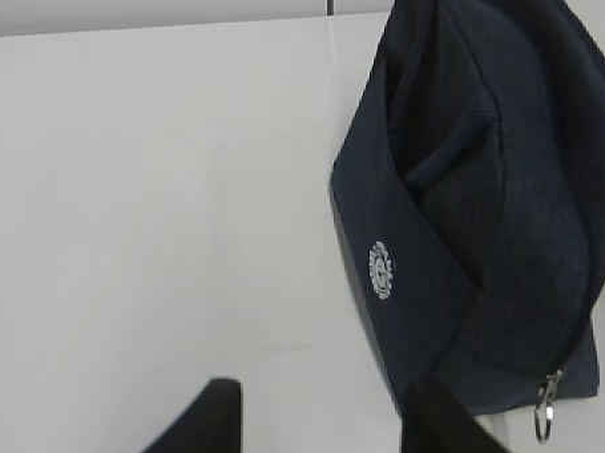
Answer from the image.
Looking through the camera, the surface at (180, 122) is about 586 millimeters away.
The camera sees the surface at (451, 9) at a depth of 355 millimeters.
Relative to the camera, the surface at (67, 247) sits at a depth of 489 millimeters.
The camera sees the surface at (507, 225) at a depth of 299 millimeters.
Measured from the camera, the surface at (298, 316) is 441 millimeters away.
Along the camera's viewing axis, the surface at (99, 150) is 562 millimeters out.
